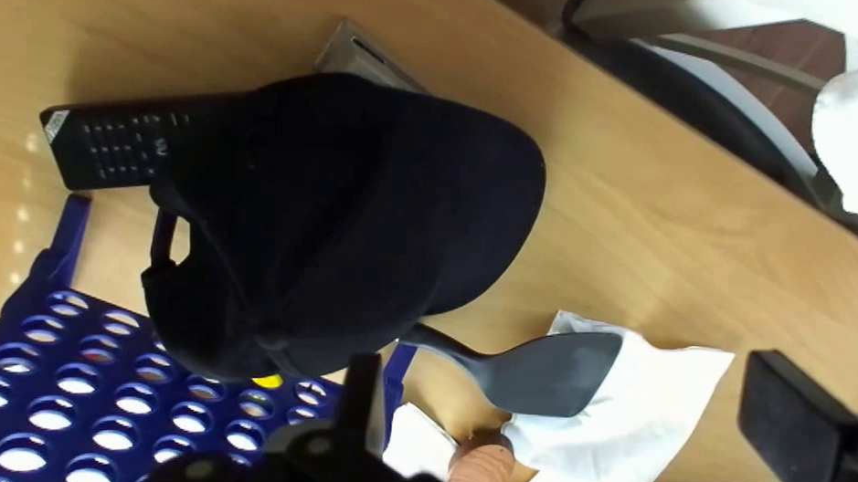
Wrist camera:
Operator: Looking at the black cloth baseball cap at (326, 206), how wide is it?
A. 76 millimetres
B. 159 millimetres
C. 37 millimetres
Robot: B. 159 millimetres
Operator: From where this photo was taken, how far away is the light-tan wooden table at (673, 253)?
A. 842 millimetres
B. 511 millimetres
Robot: B. 511 millimetres
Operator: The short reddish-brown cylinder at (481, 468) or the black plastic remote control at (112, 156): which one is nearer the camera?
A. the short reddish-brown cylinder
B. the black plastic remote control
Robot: B. the black plastic remote control
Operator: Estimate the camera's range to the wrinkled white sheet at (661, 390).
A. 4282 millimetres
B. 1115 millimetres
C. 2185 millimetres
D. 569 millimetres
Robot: D. 569 millimetres
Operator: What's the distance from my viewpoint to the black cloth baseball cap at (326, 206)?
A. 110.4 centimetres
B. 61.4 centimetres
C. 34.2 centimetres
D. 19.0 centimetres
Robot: C. 34.2 centimetres
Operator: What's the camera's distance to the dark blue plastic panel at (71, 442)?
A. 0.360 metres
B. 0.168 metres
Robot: A. 0.360 metres
